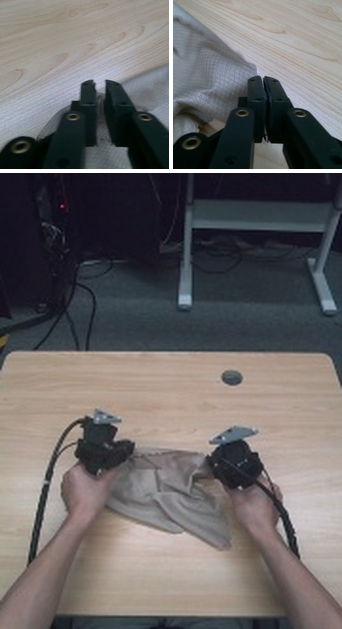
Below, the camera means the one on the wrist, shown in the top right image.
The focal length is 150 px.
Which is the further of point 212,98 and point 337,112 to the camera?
point 337,112

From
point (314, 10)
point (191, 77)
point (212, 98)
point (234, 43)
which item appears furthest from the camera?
point (314, 10)

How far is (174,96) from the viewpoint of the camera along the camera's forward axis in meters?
0.102

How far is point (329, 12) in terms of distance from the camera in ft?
0.665

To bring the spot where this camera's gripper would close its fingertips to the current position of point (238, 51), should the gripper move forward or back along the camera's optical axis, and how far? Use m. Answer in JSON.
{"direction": "forward", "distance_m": 0.048}

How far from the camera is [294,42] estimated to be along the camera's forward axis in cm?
17.5

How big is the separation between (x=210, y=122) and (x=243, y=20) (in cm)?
12.5

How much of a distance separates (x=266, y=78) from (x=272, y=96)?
0.024 m

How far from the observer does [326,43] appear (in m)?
0.178

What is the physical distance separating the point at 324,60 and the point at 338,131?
7.4 centimetres

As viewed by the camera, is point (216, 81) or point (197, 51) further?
point (197, 51)

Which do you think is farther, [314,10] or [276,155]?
[314,10]

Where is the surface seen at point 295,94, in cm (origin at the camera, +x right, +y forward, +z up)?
(3.6, 14.7, -1.0)

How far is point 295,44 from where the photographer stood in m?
0.173

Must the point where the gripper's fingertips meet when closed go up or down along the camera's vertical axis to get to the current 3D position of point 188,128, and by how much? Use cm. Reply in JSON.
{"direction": "down", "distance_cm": 2.4}

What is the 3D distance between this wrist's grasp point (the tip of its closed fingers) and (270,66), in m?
0.052

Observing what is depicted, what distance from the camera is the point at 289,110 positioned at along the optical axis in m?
0.074

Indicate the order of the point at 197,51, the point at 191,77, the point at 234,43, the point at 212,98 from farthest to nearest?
the point at 234,43, the point at 197,51, the point at 191,77, the point at 212,98

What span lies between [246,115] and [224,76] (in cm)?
4.4

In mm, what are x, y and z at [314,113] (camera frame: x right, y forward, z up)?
(52, 141, -26)

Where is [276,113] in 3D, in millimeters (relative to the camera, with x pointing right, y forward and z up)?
(10, 78, -15)

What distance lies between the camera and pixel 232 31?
0.564 ft

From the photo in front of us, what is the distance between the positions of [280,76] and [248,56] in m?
0.039

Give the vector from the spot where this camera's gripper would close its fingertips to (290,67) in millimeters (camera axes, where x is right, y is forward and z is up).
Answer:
(31, 46, 23)

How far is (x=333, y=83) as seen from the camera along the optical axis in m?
0.156

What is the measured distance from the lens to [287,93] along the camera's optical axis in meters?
0.146
